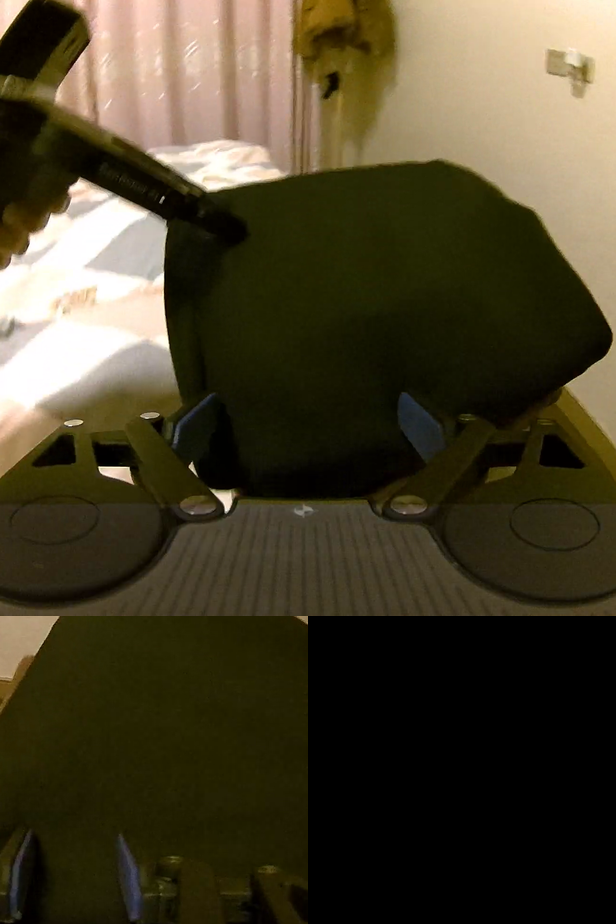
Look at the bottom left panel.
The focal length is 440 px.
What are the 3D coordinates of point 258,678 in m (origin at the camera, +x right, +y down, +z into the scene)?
(0.056, -0.047, 0.225)

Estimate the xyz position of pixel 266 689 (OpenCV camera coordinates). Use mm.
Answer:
(59, -41, 221)

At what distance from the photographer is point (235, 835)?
168 millimetres

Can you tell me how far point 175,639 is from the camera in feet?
0.754

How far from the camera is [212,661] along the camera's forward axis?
225 mm

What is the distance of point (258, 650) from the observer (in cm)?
23.9

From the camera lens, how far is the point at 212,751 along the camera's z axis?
0.628ft

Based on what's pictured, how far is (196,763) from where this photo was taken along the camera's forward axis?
0.186 metres

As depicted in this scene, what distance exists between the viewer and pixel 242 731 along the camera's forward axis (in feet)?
0.662

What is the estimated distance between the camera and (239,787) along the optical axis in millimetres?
183

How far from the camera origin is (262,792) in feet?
0.602
